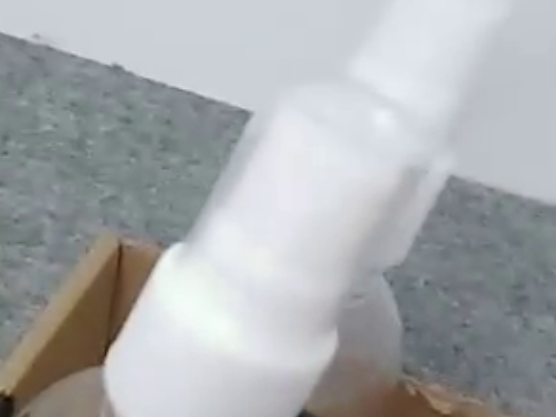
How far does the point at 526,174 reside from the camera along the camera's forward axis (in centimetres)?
45.3

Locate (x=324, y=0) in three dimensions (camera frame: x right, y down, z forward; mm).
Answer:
(21, -97, 414)

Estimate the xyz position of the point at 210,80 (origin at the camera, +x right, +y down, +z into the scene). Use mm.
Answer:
(-35, -66, 444)

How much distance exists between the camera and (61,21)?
0.43 metres

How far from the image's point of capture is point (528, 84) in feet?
1.41

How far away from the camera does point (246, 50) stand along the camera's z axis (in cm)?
43.3

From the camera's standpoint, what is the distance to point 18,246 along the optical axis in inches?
12.40

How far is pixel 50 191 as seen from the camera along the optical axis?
1.118 feet

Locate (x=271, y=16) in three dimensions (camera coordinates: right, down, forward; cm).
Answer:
(-0.4, -9.3, 42.1)

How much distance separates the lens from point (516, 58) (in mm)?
421

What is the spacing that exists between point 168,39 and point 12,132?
10.9cm

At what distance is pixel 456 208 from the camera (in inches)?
16.54

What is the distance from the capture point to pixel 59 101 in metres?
0.38
